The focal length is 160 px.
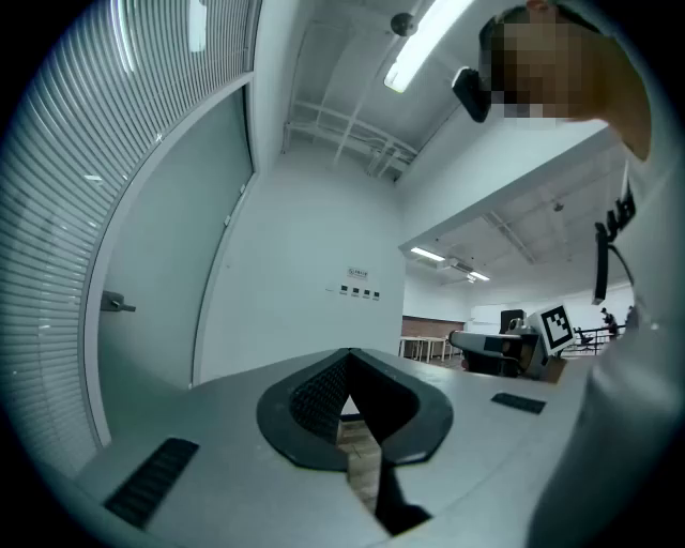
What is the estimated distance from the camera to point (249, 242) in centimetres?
144.7

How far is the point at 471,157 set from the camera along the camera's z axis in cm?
111.8

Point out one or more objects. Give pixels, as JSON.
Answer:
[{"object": "handle", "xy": [116, 305]}]

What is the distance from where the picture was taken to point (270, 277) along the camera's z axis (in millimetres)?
1464

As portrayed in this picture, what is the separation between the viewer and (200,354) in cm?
102.4

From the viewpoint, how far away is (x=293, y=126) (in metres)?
1.46

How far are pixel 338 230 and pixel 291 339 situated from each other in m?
1.26

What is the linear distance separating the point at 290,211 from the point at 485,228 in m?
3.95

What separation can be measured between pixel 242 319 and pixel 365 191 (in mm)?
2119

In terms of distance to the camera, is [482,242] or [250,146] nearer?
[250,146]

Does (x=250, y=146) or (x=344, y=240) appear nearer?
(x=250, y=146)

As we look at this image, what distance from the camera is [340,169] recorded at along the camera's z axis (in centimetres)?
200.0

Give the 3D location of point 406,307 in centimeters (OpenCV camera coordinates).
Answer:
(175.7, 97.1, 429.2)

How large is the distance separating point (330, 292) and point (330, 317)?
251 mm

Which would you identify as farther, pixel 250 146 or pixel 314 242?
pixel 314 242

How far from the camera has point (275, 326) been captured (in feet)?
4.60

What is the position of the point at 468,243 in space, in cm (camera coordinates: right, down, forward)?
(321.4, -76.3, 352.1)

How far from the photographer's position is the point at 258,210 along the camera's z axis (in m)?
1.53
